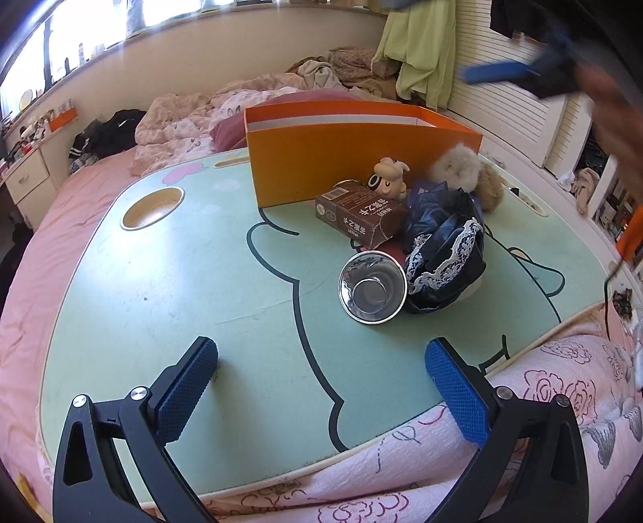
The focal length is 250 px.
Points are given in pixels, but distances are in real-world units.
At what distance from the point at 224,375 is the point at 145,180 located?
282 millimetres

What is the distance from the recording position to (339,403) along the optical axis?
0.10m

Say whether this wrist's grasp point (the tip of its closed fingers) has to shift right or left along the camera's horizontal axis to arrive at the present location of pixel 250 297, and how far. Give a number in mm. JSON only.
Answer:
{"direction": "left", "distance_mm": 40}

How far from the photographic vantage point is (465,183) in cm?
18.9

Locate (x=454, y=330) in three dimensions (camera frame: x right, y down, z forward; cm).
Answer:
(7.8, 3.4, 12.6)

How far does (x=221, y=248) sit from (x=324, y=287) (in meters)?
0.08

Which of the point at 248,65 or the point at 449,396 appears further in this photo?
the point at 248,65

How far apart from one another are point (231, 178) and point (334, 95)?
27.7 cm

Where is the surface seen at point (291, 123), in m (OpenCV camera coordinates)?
(-0.033, -0.170, 0.249)

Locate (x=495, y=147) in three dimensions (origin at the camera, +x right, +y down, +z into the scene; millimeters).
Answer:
(724, -506, 737)

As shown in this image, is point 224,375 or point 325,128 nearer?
point 224,375

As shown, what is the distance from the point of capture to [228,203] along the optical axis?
0.20m

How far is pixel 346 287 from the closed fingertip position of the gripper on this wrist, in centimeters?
3.0

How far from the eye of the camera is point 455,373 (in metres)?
0.08

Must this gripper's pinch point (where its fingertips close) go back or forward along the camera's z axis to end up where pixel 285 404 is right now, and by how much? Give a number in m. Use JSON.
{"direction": "back", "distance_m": 0.031}

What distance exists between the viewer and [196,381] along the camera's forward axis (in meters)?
0.09

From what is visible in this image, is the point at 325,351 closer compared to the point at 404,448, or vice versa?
the point at 404,448

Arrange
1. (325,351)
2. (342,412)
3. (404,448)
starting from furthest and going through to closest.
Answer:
(325,351) → (342,412) → (404,448)

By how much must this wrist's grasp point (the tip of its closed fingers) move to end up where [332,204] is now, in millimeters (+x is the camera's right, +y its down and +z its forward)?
(9, -82, 40)

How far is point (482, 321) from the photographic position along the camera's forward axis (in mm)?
129

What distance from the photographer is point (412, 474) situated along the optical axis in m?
0.07

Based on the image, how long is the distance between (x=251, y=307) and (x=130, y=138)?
126.7cm

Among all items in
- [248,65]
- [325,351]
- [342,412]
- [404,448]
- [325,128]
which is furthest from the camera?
[248,65]

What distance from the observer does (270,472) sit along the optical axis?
0.08m

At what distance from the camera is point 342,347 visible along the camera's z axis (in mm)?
120

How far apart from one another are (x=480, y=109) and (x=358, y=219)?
1110mm

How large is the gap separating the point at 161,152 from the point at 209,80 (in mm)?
657
